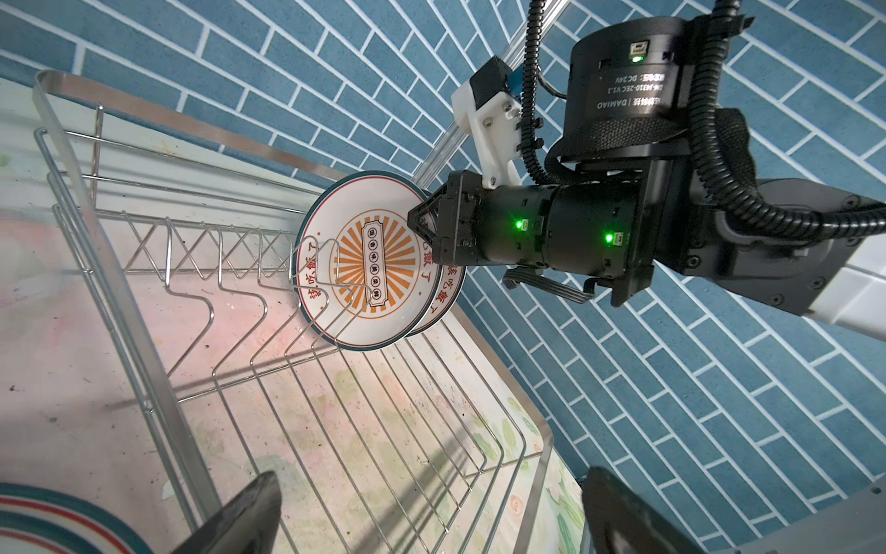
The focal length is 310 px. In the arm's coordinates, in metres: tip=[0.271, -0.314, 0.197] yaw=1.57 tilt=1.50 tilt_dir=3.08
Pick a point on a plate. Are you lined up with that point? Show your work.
Plate: pixel (358, 241)
Spot straight below the gripper: below the picture
Gap right in the picture ≈ -0.034 m
Gap up in the picture ≈ 0.269 m
Picture right, in the arm's axes = (cos(yaw), sin(yaw)) = (cos(1.57), sin(1.57)) = (0.001, 1.000)
Picture up, in the arm's axes = (-sin(yaw), cos(yaw)) = (-1.000, 0.001)
Move = gap right * picture right + gap up * picture up = -0.034 * (0.001, 1.000) + 0.269 * (-1.000, 0.001) = (-0.269, -0.034) m
Goal = tip + move = (0.271, -0.314) + (-0.269, -0.034) = (0.002, -0.348) m
Distance to move = sqrt((-0.269)^2 + (-0.034)^2) = 0.271 m
Lined up (within 0.02 m)? 0.271 >= 0.02, so no
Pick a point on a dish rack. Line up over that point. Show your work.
Dish rack: pixel (404, 458)
Spot straight below the gripper: below the picture
Gap right in the picture ≈ 0.124 m
Gap up in the picture ≈ 0.149 m
Picture right, in the arm's axes = (cos(yaw), sin(yaw)) = (cos(1.57), sin(1.57)) = (0.001, 1.000)
Picture up, in the arm's axes = (-sin(yaw), cos(yaw)) = (-1.000, 0.001)
Move = gap right * picture right + gap up * picture up = 0.124 * (0.001, 1.000) + 0.149 * (-1.000, 0.001) = (-0.149, 0.124) m
Goal = tip + move = (0.271, -0.314) + (-0.149, 0.124) = (0.122, -0.190) m
Distance to move = sqrt((-0.149)^2 + 0.124^2) = 0.194 m
Lined up before moving (within 0.02 m)? 0.194 >= 0.02, so no
